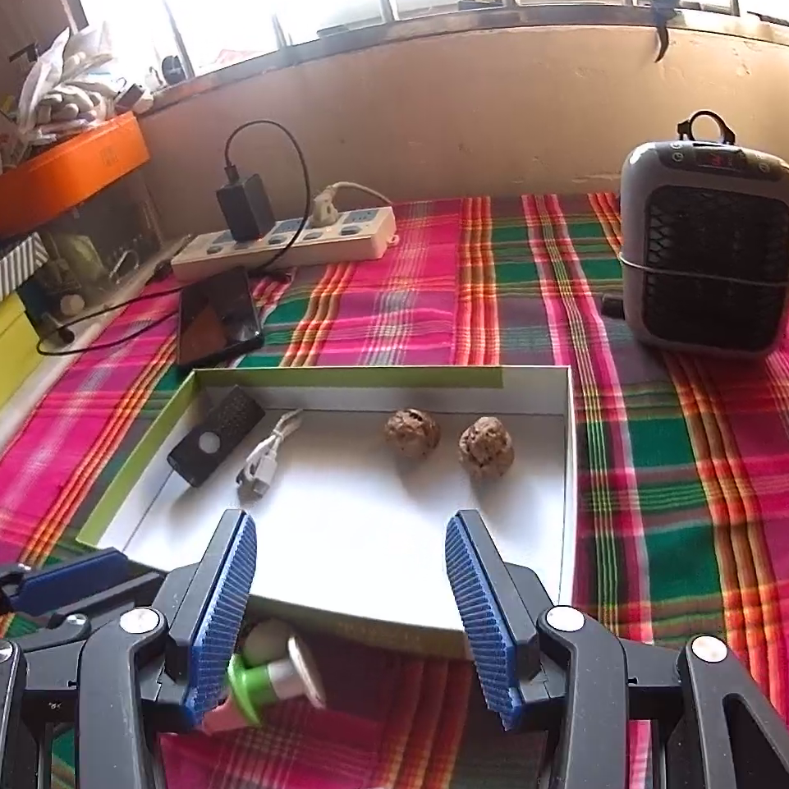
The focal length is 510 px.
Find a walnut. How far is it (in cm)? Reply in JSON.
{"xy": [483, 447], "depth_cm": 23.5}
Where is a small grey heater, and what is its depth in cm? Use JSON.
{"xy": [712, 213], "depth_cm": 20.9}
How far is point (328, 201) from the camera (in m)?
0.506
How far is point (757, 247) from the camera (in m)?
0.202
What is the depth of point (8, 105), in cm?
44.5
